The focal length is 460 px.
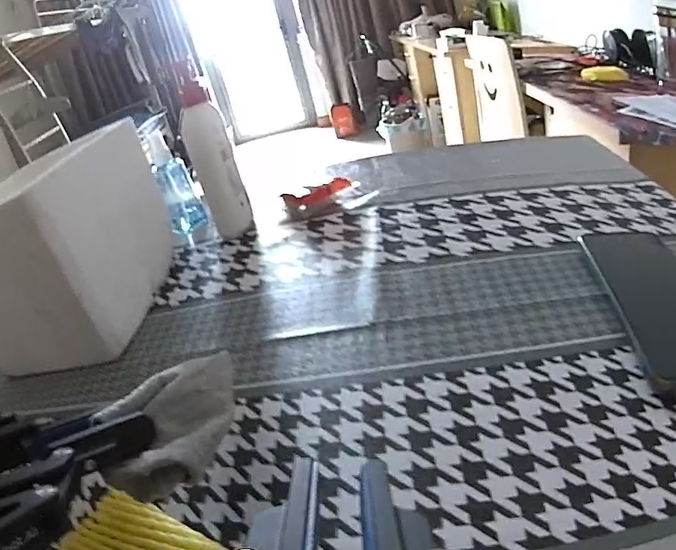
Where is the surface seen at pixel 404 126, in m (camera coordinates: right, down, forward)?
(0.370, -0.854, 2.512)

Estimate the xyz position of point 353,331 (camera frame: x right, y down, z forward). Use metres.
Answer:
(0.010, 0.038, 0.308)

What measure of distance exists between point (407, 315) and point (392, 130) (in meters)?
2.385

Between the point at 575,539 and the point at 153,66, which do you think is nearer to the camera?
the point at 575,539

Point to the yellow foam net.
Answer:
[134, 542]

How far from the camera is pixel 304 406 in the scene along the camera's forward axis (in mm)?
259

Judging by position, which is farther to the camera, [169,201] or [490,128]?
[490,128]

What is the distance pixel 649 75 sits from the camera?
0.921m

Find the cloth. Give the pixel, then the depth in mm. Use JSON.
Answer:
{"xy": [186, 414], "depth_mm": 206}

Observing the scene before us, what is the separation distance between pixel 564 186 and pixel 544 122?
0.616 m

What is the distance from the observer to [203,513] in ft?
0.679

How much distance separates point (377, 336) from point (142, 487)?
0.175 metres

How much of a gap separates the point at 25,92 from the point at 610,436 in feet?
8.148

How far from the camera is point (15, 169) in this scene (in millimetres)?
2809

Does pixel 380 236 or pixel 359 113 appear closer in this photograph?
pixel 380 236

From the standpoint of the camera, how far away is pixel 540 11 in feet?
5.863

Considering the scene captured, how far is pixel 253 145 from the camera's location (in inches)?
151.06

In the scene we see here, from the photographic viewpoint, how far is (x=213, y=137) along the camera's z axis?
43.1 cm

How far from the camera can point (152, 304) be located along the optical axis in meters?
0.402
